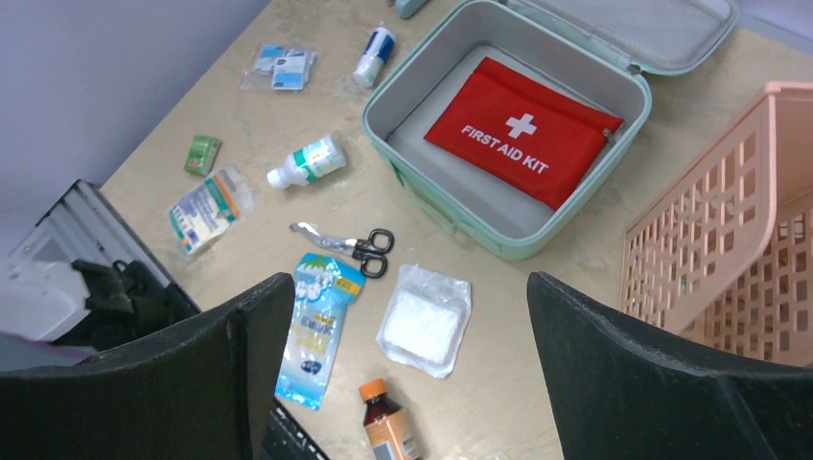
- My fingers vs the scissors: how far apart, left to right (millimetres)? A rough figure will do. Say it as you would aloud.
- left by sixty-two millimetres
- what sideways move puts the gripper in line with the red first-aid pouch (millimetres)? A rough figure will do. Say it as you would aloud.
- right by one hundred thirty-six millimetres
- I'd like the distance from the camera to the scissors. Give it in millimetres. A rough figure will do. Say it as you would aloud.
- five hundred twenty millimetres
